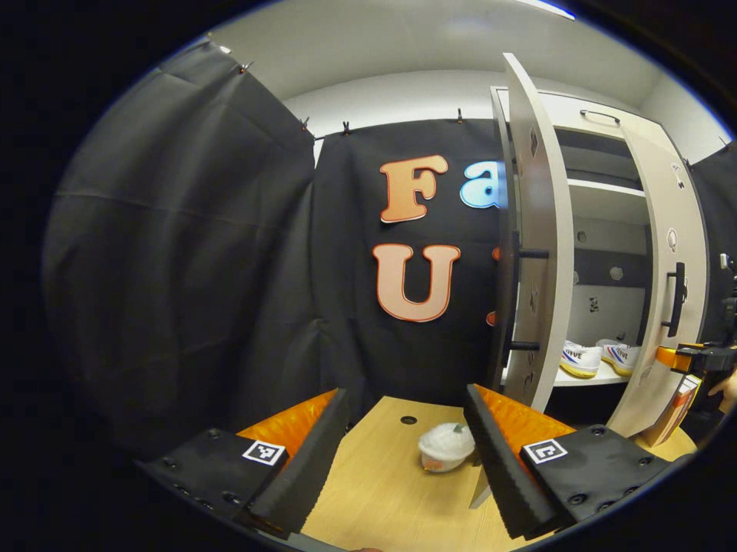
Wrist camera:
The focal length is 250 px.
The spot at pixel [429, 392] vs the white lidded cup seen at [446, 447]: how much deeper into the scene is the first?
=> About 19.3 inches.
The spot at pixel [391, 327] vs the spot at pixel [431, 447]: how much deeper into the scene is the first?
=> About 21.0 inches.
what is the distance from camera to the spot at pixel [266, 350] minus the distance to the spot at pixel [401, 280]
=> About -6.1 inches.
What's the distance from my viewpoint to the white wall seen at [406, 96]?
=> About 40.7 inches.
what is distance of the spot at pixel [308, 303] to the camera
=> About 36.7 inches.
